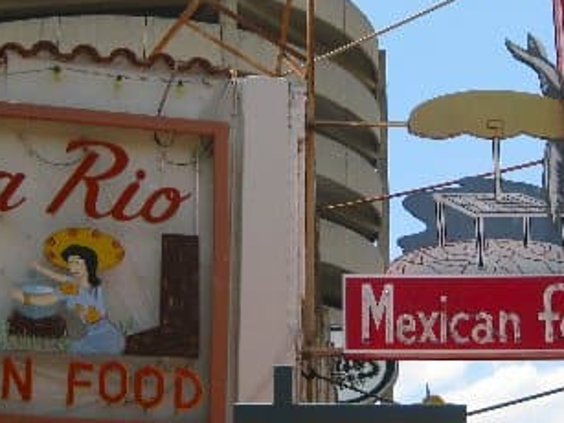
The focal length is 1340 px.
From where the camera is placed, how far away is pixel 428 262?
39.1ft

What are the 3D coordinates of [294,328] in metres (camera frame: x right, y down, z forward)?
(0.11, 0.99, 11.41)

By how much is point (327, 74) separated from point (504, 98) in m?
34.9

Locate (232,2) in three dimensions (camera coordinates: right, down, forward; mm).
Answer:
(-1701, -7162, 46182)

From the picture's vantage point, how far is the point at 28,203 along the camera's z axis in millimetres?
11402

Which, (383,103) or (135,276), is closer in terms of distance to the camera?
(135,276)

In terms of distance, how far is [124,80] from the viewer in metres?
12.0

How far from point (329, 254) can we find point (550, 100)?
34442 mm

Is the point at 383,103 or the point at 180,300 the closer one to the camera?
the point at 180,300

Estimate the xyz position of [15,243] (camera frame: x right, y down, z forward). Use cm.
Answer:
(-223, 27, 1129)

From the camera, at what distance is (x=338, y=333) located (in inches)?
792

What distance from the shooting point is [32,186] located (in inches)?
451

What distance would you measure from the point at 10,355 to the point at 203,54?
3341cm

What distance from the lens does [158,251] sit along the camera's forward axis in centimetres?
1143

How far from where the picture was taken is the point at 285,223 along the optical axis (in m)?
11.7

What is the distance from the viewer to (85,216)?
37.6 ft

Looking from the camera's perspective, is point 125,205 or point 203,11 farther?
point 203,11

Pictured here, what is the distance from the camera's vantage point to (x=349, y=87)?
1899 inches

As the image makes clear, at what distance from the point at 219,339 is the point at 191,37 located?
1323 inches

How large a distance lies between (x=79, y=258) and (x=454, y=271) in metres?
3.26

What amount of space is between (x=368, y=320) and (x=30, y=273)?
2881mm
